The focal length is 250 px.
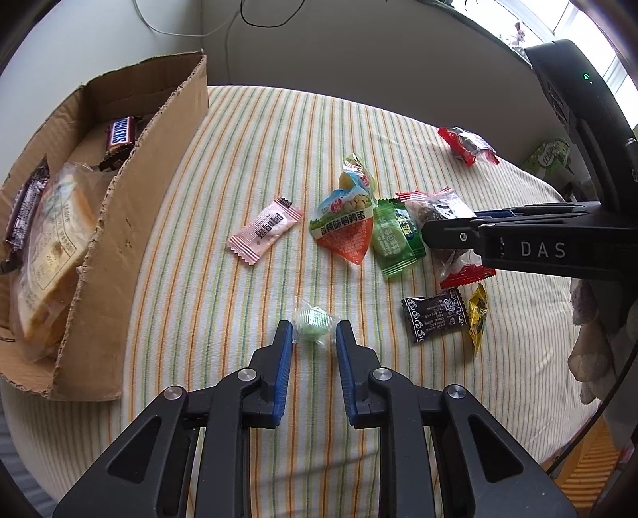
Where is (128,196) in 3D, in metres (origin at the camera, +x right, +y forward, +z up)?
(-0.089, 0.089, 0.033)

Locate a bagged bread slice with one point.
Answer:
[52,238]

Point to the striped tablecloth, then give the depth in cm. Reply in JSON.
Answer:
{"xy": [247, 151], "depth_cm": 17.2}

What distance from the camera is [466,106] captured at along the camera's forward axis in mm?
501

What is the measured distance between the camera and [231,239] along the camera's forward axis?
0.456 ft

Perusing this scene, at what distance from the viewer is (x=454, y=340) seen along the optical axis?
0.461 ft

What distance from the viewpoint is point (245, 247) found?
13.9cm

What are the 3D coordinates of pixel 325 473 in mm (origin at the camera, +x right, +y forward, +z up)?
(6, 97, -112)

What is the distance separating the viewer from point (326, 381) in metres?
0.12

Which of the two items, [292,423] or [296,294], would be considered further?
[296,294]

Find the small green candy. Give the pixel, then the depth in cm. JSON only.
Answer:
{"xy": [313, 325], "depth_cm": 11.9}

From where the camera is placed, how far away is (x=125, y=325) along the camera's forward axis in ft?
0.34

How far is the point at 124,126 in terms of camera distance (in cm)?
13.4

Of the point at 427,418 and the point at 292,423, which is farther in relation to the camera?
the point at 292,423

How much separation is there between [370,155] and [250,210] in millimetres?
115

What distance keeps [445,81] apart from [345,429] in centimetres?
74.8

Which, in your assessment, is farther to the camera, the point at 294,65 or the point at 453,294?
the point at 294,65

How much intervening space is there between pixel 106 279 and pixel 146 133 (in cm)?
7.3

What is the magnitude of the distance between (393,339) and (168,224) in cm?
15.8

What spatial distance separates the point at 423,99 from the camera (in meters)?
0.52
